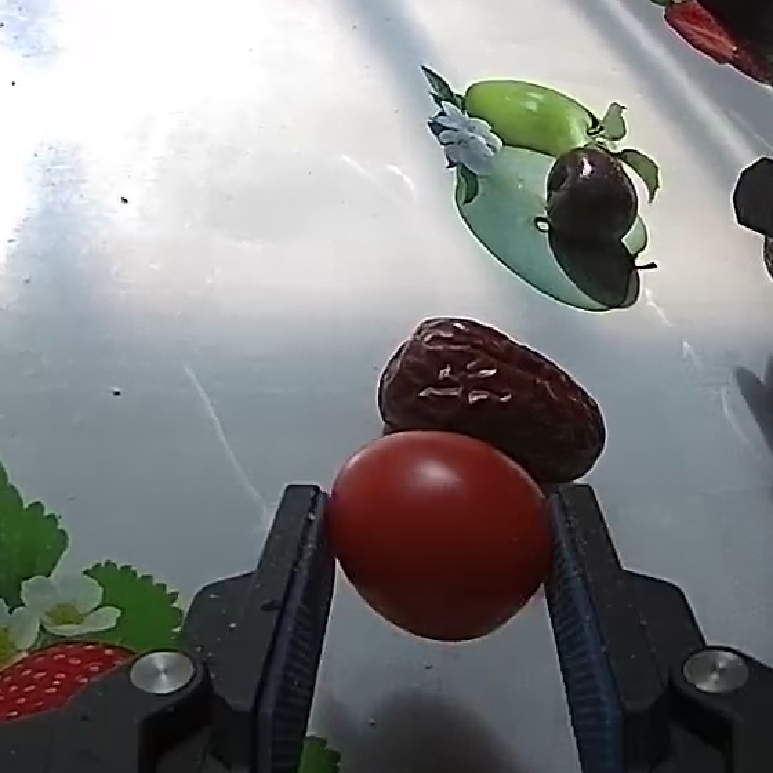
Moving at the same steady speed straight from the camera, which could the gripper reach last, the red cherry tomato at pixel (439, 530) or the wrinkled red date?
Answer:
the wrinkled red date
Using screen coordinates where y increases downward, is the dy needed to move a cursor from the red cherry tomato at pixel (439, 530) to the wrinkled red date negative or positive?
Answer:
negative
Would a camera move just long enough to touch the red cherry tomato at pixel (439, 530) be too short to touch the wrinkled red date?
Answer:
yes
